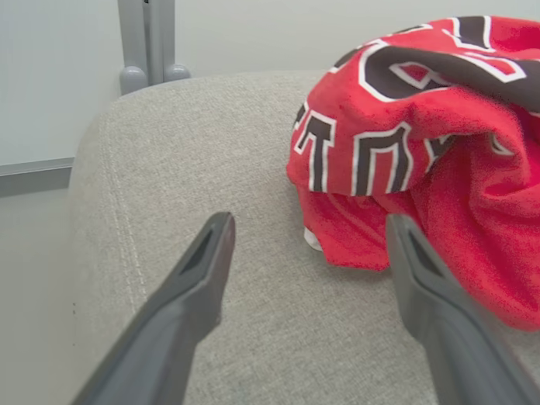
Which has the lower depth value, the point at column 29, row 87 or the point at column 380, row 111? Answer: point at column 380, row 111
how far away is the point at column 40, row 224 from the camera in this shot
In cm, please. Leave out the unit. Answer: 67.3
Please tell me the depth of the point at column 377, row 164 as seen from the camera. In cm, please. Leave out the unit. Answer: 15.2
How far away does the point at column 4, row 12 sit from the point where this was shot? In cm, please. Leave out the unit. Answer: 53.3
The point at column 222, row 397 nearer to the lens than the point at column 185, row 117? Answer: yes
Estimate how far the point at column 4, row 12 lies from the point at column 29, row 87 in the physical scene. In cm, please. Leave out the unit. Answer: 10.7
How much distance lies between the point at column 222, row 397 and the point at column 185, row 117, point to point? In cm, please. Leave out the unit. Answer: 22.8
